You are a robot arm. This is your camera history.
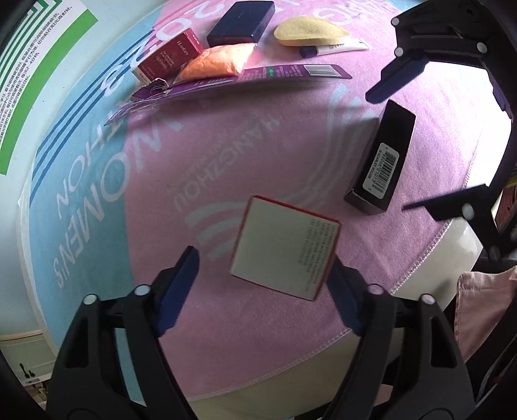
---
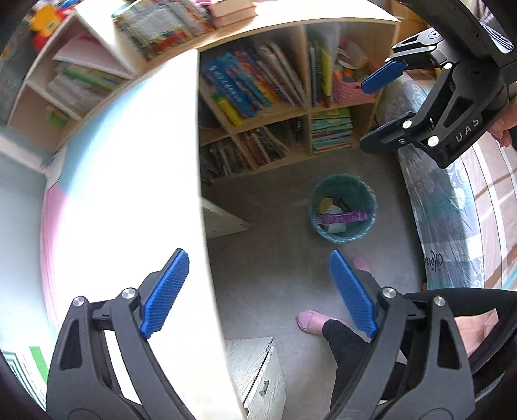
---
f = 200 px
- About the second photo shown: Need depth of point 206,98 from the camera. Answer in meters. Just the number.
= 0.500
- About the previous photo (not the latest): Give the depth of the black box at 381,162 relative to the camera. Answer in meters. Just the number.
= 0.096
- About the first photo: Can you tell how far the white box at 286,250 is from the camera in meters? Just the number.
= 0.084
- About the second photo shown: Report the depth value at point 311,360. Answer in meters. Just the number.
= 0.713
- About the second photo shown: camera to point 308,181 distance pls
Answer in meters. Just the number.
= 0.959
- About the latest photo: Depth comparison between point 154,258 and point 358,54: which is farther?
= point 358,54
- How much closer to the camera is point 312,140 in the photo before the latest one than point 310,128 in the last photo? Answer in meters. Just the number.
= 0.593
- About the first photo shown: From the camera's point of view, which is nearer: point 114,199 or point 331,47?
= point 331,47
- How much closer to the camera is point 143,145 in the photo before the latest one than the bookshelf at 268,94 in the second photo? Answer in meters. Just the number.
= 0.464
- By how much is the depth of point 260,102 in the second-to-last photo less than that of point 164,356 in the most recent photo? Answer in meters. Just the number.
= 0.028
